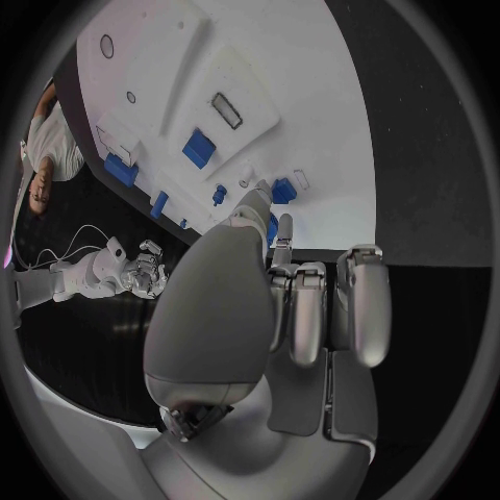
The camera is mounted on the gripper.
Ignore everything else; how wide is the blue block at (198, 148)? roughly 20 mm
